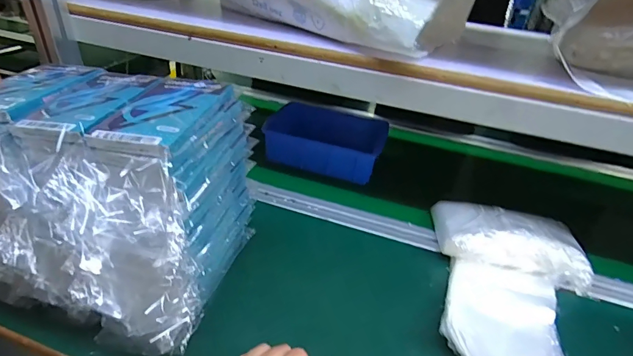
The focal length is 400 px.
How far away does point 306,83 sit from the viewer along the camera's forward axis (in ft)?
1.71

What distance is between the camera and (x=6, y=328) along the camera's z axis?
402mm

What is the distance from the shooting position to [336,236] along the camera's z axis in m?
0.55

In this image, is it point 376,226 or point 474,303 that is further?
point 376,226

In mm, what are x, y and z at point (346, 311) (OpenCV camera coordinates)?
(37, 161, 479)

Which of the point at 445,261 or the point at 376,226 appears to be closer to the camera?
the point at 445,261

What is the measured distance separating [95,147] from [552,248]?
51.7 cm

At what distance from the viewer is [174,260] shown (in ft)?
1.10

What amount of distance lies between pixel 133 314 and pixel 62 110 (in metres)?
0.20

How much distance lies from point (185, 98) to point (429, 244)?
1.220ft

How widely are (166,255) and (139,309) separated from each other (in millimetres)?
63

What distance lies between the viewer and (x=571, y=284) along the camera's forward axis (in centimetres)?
49.9

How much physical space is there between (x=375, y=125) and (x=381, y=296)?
320mm

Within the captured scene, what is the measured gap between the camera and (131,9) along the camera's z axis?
60.5 centimetres

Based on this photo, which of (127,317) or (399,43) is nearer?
(127,317)

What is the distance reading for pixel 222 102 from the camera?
0.39 metres

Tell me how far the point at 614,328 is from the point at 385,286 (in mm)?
266

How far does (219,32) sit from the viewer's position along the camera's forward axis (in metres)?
0.52

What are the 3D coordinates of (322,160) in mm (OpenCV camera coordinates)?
(11, -29, 655)

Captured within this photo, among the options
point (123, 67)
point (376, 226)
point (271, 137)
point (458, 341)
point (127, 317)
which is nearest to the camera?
point (127, 317)

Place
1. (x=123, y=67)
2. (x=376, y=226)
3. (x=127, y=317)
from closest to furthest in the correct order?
1. (x=127, y=317)
2. (x=376, y=226)
3. (x=123, y=67)

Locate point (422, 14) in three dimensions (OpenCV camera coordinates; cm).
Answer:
(11.5, -17.8, 43.1)

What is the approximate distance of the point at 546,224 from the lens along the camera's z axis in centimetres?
55.6
